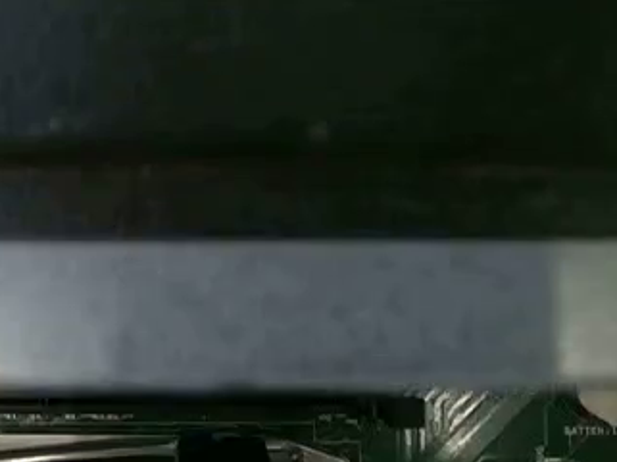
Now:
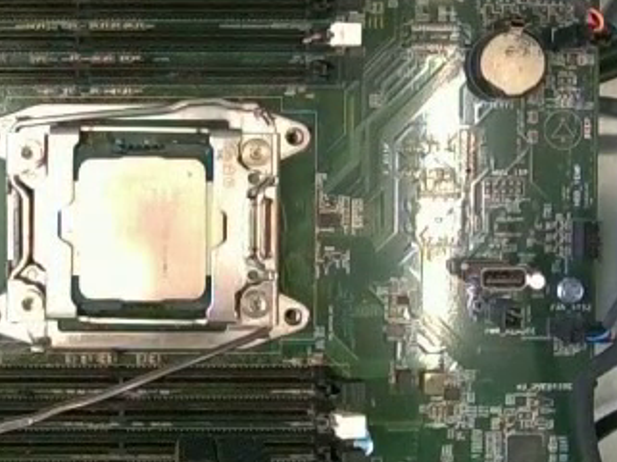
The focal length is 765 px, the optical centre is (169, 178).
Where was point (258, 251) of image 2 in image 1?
out of view
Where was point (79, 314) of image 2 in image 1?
out of view
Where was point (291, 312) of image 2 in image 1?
out of view
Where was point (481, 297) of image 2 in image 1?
out of view
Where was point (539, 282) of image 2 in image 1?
out of view
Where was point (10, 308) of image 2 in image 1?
out of view
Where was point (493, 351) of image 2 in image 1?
out of view
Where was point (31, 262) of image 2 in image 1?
out of view
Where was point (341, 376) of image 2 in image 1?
out of view
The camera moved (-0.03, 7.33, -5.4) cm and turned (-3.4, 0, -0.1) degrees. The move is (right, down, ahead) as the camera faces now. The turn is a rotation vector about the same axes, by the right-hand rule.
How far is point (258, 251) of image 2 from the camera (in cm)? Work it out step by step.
Match in image 1: out of view, so can't triangulate
Estimated depth ≈ 23.4 cm
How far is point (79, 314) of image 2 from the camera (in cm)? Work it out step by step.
Match in image 1: out of view, so can't triangulate
Estimated depth ≈ 23.5 cm
